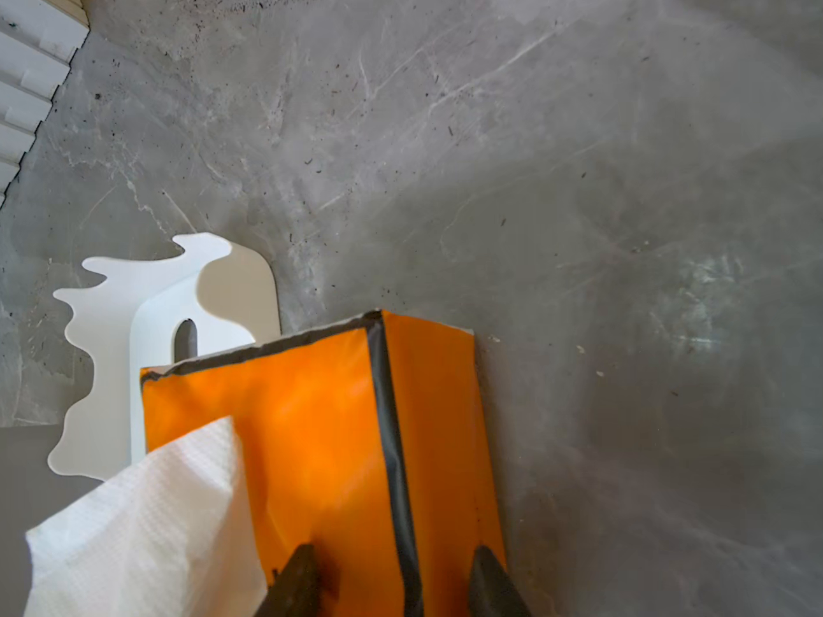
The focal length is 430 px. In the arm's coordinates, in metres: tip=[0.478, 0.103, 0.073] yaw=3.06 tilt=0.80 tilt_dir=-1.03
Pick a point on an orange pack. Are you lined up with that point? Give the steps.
Orange pack: at (350, 402)
Spot straight below the gripper: (388, 566)
Offset right in the image ≈ -0.005 m
Offset up in the image ≈ 0.034 m
Image right, in the arm's axes = (cos(yaw), sin(yaw)) = (cos(3.06), sin(3.06)) = (-0.997, 0.082)
Image up, in the arm's axes = (-sin(yaw), cos(yaw)) = (-0.082, -0.997)
Move = offset right · image right + offset up · image up = -0.005 · (-0.997, 0.082) + 0.034 · (-0.082, -0.997) = (0.002, -0.034) m
New position = tip + move = (0.478, 0.103) + (0.002, -0.034) = (0.480, 0.069) m
Length of the move = √(0.002² + (-0.034)²) = 0.034 m
Lined up (within 0.02 m)? 0.034 ≥ 0.02, so no
